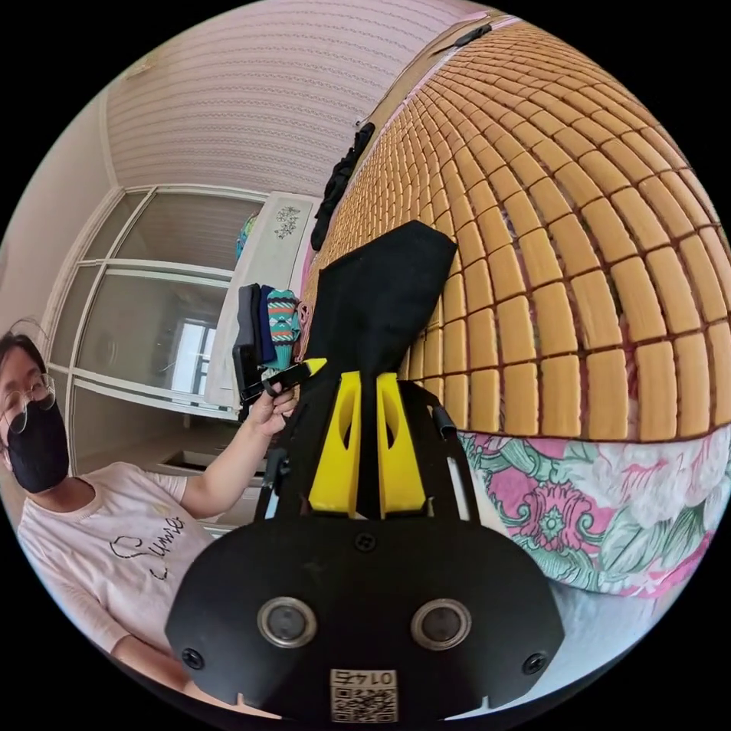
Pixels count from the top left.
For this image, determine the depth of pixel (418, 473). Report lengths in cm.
6.4

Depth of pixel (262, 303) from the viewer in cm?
83.6

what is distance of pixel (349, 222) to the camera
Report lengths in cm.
63.1

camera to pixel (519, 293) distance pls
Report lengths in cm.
11.4

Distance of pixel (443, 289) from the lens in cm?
18.4

